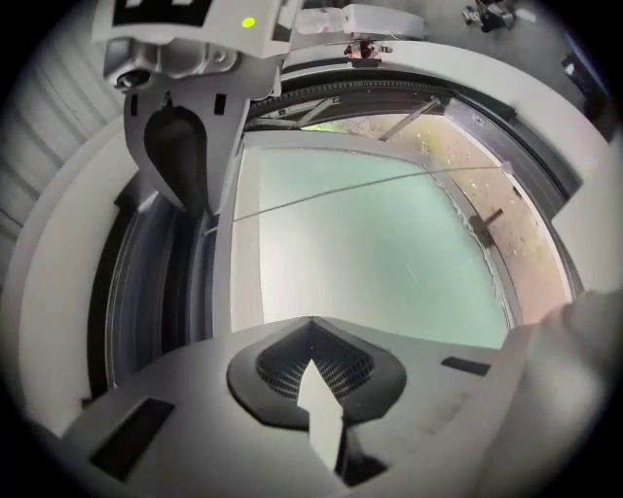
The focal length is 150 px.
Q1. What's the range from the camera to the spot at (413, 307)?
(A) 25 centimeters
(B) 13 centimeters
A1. A

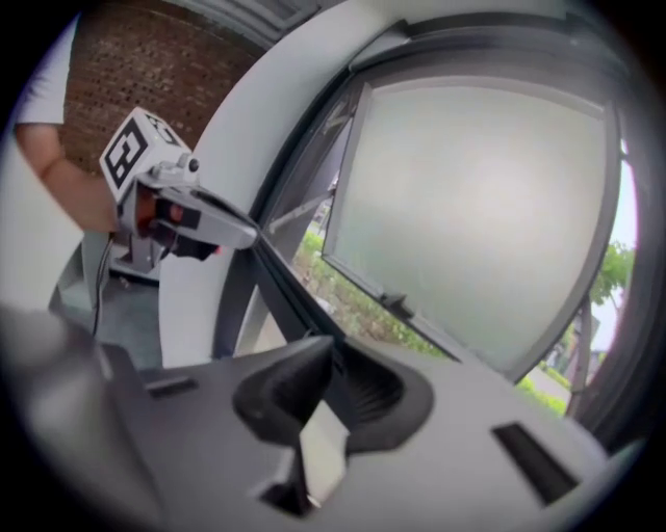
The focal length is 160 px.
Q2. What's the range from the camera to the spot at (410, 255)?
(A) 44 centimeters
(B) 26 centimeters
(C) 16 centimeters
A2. A

